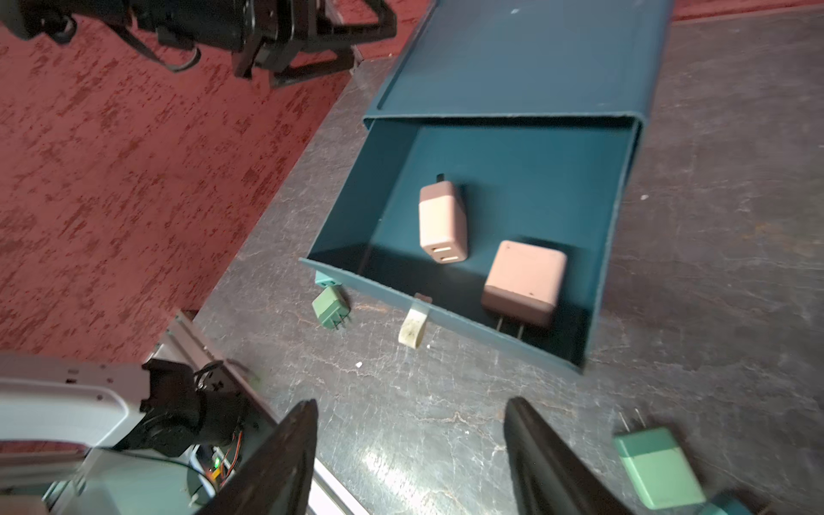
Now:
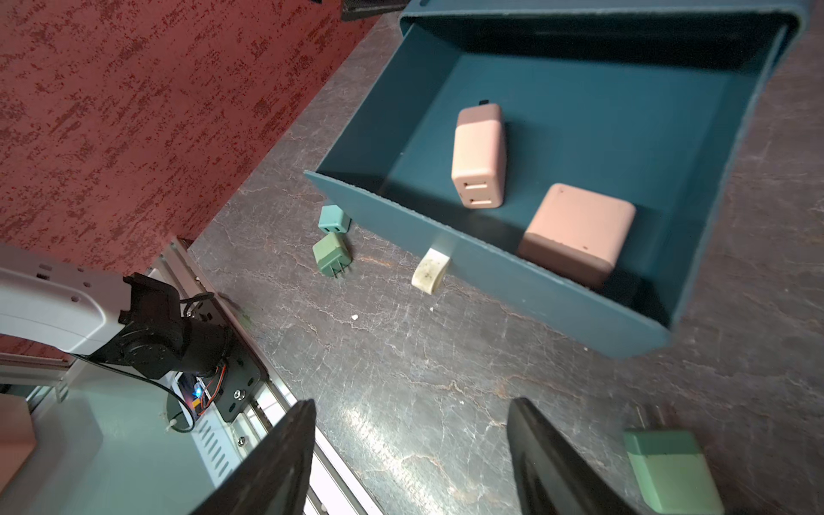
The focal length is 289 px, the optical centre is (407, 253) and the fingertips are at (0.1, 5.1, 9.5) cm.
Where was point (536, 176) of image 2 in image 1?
[492, 229]
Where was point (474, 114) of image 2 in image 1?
[432, 191]
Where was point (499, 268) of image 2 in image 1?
[461, 326]
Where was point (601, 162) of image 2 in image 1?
[541, 212]
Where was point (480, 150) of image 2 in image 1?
[440, 222]
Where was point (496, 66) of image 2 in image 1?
[449, 136]
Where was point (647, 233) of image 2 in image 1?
[582, 269]
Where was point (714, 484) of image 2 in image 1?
[694, 474]
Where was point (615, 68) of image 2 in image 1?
[543, 132]
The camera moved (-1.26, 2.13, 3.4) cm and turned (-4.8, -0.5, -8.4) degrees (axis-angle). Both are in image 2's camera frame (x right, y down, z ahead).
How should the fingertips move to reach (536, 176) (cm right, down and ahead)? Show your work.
Same point in image 1: (492, 229)
Lens distortion: small
With the camera's turn undone = (492, 229) rotated by (4.8, 0.5, 8.4) degrees = (500, 217)
Disparity in y = 217 - 176 = 41 px
Pixels from centre = 217 - 253 = -36 px
Depth = (focal length * move down - pixels from centre * move ahead) / disparity = (289 * 2.13 - (-36) * 3.4) / 41 = (615.57 - (-122.4)) / 41 = 737.97 / 41 = 18.0 cm
Right of the camera ≈ 8.0 cm
Down from the camera ≈ -4.5 cm
Offset = (right, down, depth) - fingertips = (8.0, -4.5, 18.0) - (0.1, 5.1, 9.5) = (7.9, -9.6, 8.5) cm
Is that point where the fingertips would close? no
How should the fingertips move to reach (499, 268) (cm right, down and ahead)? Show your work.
Same point in image 1: (461, 326)
Lens distortion: small
With the camera's turn undone = (461, 326) rotated by (4.8, 0.5, 8.4) degrees = (453, 308)
Disparity in x = 453 - 499 = -46 px
Pixels from centre = 453 - 407 = 46 px
Depth = (focal length * move right - pixels from centre * move ahead) / disparity = (289 * (-1.26) - 46 * 3.4) / (-46) = (-364.14 - 156.4) / (-46) = -520.54 / (-46) = 11.3 cm
Right of the camera = (x - centre x) * depth / focal length = (499 - 407) * 11.3 / 289 = 3.6 cm
Down from the camera = (y - centre y) * depth / focal length = (268 - 253) * 11.3 / 289 = 0.6 cm
Offset = (right, down, depth) - fingertips = (3.6, 0.6, 11.3) - (0.1, 5.1, 9.5) = (3.5, -4.5, 1.8) cm
Is that point where the fingertips would close? no
